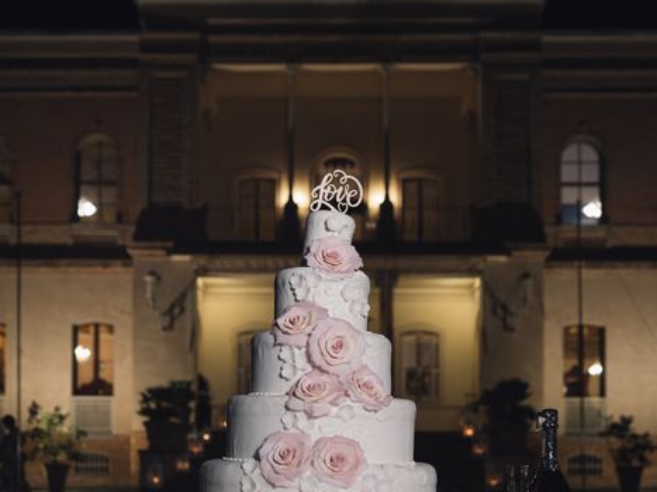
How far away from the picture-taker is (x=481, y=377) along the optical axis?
30.0 metres

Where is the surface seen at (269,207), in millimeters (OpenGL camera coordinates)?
(-1251, 820, -33376)

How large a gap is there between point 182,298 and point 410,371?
5418 millimetres

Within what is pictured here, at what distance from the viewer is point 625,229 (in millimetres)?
31362

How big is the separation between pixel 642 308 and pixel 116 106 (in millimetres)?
11247

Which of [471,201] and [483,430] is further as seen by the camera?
[471,201]

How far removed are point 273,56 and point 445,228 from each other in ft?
17.9

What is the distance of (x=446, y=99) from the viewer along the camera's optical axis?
33779 mm

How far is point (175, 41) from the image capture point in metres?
30.5

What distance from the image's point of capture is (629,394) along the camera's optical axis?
101 ft

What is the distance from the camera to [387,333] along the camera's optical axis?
96.4 feet

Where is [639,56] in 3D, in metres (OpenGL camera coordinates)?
(6.28, 3.82, -31.60)

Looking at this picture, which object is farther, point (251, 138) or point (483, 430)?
point (251, 138)

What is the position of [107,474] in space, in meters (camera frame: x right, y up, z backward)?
(-4.29, -4.44, -30.75)

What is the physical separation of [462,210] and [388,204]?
10.4 feet

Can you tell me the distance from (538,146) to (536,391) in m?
4.75

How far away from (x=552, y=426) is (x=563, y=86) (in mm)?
20077

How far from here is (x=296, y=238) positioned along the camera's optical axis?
29760mm

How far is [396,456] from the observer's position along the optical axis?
12.2 metres

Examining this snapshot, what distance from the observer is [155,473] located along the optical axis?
26515 millimetres
